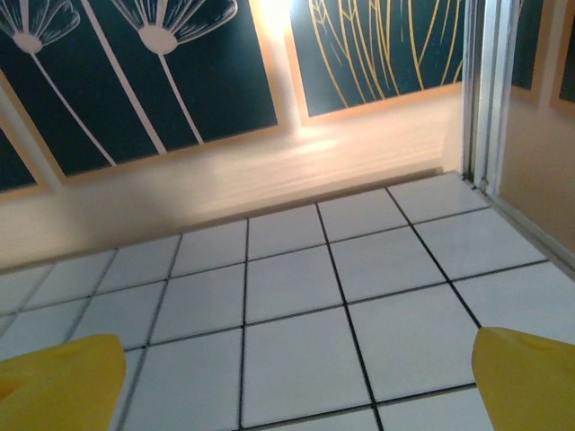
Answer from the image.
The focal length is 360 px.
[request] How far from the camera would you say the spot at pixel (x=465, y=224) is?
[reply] 40.0 cm
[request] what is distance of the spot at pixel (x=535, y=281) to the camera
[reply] 31.4 cm
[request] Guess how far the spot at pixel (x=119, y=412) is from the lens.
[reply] 29.5 cm
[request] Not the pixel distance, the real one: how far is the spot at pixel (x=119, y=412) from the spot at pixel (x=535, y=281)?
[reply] 37.9 cm
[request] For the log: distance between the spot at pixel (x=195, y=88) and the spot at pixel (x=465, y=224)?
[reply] 36.8 cm
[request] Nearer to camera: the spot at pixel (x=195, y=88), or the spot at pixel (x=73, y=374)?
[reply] The spot at pixel (x=73, y=374)
